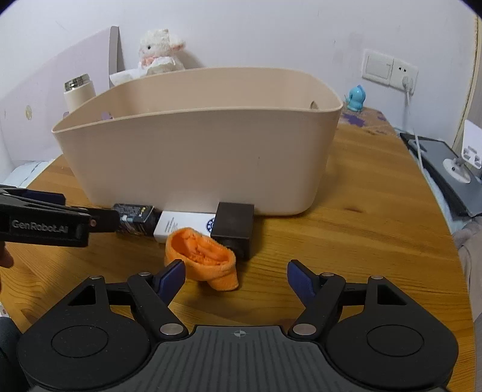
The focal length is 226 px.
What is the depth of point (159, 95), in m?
0.313
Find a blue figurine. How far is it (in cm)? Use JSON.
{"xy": [355, 100], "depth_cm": 47.1}
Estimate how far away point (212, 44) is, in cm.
52.4
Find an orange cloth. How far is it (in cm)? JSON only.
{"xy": [202, 259], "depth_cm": 17.6}
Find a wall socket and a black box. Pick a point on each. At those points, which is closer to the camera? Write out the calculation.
Wall socket: at (407, 81), depth ≈ 42.6 cm
Black box: at (233, 229), depth ≈ 18.1 cm
Comparison: 18.1 < 42.6
Answer: black box
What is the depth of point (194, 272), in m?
0.162
